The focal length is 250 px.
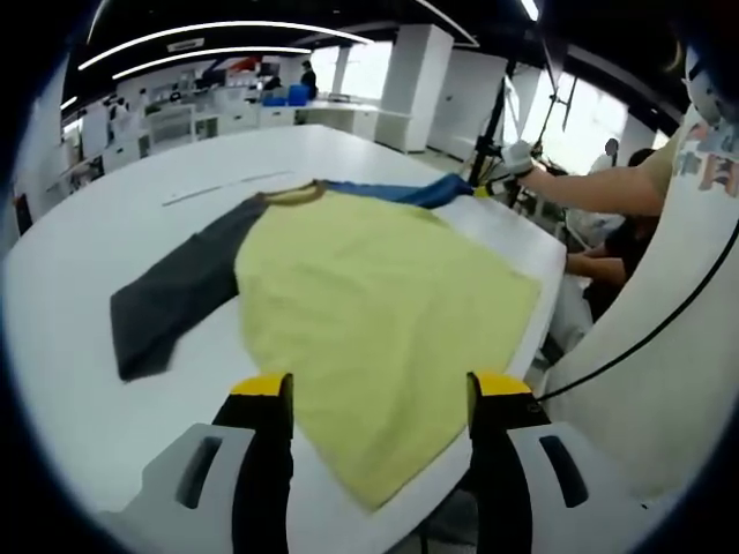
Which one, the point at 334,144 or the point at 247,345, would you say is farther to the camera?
the point at 334,144

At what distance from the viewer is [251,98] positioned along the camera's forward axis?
3.73 m

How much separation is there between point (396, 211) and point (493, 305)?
0.22 metres

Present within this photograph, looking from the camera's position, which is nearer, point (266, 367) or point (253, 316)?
point (266, 367)

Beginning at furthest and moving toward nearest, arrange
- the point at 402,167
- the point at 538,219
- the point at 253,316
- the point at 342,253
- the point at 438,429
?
the point at 538,219 → the point at 402,167 → the point at 342,253 → the point at 253,316 → the point at 438,429

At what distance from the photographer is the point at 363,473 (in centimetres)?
13.0

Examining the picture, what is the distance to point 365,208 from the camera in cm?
40.0

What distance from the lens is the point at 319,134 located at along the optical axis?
0.83 m

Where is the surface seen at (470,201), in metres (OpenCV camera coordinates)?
(0.222, -0.179, 0.551)

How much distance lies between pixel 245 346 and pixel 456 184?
55.9 cm

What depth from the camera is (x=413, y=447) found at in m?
0.15

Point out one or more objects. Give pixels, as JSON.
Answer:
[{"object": "wide white table", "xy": [91, 242]}]

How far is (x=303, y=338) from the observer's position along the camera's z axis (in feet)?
0.68

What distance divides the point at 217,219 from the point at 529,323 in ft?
1.54

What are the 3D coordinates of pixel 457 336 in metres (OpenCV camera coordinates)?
(0.081, 0.064, 0.239)

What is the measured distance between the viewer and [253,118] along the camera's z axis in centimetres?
174.8

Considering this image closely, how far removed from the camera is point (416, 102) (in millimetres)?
3351

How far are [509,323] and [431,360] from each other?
125mm
